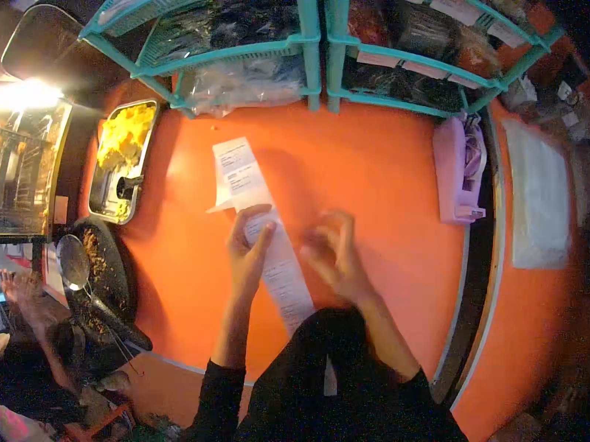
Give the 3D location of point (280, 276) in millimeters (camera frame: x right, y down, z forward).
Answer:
(-22, 89, 354)

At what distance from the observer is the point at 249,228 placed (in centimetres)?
34.8

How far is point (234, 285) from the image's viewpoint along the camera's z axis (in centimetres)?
31.1

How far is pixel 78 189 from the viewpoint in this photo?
421 mm

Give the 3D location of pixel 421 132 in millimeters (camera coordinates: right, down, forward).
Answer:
(264, -183, 387)

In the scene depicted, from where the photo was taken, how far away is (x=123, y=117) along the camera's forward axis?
1.351 feet

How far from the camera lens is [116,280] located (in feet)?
1.311

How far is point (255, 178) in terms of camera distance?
1.199ft

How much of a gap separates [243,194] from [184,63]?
9.72 inches

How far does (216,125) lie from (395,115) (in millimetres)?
370

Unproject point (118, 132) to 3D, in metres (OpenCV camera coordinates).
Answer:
(-0.428, -0.225, 0.399)

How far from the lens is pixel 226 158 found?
366mm

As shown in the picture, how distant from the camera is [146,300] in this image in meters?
0.420

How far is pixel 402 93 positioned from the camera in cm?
35.8
